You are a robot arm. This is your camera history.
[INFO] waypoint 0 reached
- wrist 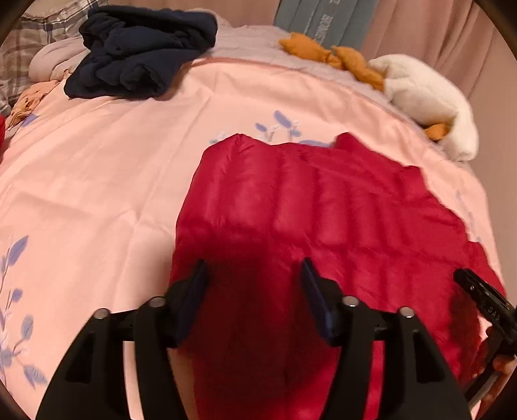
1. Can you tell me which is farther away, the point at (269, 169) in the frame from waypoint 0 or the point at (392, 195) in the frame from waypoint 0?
the point at (392, 195) in the frame from waypoint 0
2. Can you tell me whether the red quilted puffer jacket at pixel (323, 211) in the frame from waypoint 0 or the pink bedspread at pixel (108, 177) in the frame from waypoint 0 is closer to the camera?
the red quilted puffer jacket
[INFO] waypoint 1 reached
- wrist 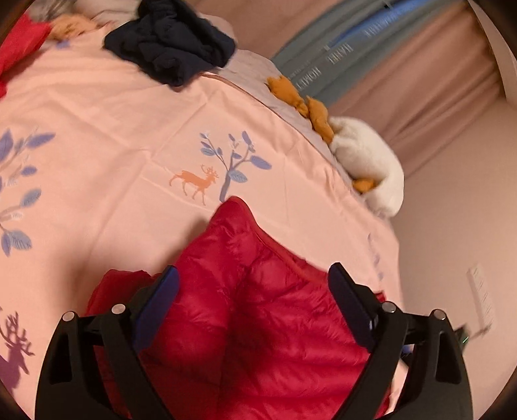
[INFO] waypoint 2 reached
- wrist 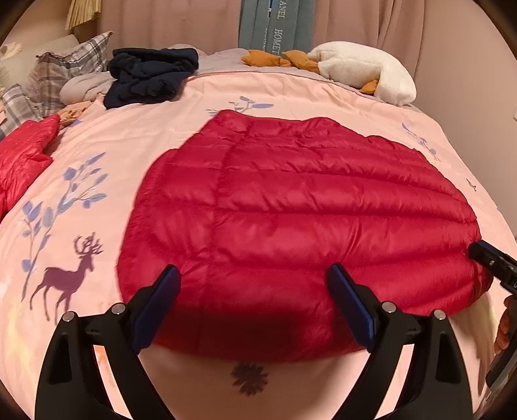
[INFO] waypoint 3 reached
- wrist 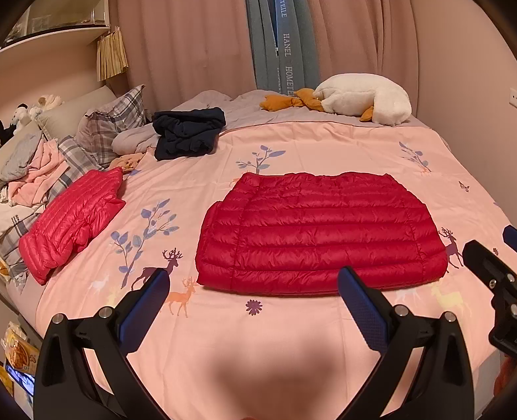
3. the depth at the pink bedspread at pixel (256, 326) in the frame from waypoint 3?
25.7 centimetres
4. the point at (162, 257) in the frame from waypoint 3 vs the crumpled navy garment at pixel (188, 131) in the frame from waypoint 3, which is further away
the crumpled navy garment at pixel (188, 131) in the frame from waypoint 3
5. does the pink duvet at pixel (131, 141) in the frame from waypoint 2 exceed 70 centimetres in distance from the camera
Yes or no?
no
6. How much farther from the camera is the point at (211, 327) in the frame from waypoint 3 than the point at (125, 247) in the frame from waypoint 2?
13.5 centimetres
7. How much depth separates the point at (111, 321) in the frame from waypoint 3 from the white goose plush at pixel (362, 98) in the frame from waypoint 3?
66.0 centimetres
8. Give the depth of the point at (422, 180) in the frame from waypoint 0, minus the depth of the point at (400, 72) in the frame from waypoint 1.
-54.0 centimetres
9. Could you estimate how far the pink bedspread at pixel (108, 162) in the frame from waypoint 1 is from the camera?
18.6 centimetres
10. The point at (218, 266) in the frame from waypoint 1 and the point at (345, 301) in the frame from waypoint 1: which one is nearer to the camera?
the point at (345, 301) in the frame from waypoint 1
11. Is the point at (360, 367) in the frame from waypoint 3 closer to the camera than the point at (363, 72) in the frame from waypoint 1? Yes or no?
yes
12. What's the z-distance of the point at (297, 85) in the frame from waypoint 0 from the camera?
30.5 centimetres
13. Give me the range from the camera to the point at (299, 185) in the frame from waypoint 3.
37.9 centimetres
